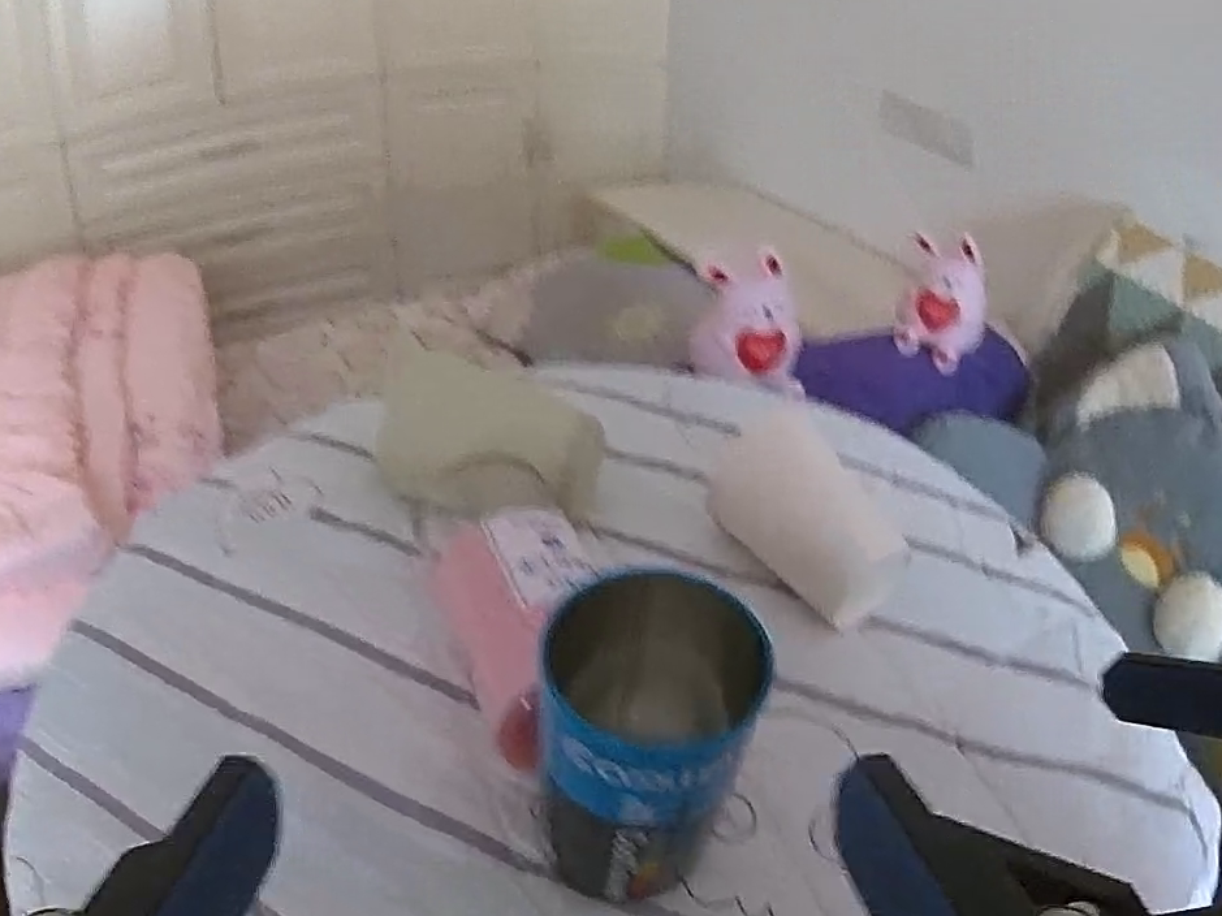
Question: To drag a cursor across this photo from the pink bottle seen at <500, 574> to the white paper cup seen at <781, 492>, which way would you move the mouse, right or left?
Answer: right

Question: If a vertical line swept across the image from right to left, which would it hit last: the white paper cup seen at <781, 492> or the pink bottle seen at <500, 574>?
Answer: the pink bottle

